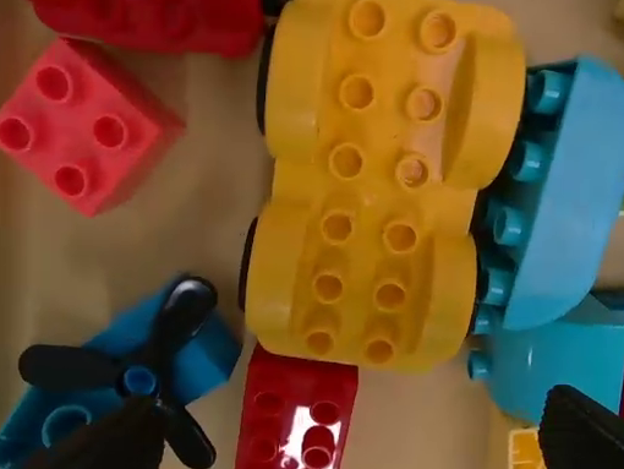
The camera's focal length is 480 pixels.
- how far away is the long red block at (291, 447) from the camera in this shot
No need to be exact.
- It's 6 in away.
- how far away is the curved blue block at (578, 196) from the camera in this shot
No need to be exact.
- It's 4 in away.
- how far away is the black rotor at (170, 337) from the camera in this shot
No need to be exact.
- It's 5 in away.
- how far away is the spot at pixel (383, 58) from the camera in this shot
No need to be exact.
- It's 4 in away.
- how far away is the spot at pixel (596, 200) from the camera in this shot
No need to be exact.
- It's 4 in away.
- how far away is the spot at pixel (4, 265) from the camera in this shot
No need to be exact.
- It's 6 in away.
